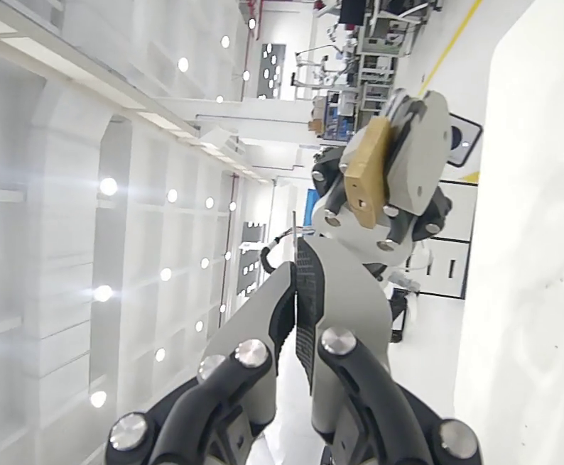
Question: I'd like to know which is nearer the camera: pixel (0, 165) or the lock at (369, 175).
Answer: the lock at (369, 175)

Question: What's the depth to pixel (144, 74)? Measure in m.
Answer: ~4.68 m

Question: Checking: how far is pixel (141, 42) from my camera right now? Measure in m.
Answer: ~4.59 m

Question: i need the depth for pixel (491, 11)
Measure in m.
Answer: ~2.36 m

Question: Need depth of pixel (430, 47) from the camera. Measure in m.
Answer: ~4.04 m

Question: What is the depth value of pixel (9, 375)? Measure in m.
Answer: ~3.12 m

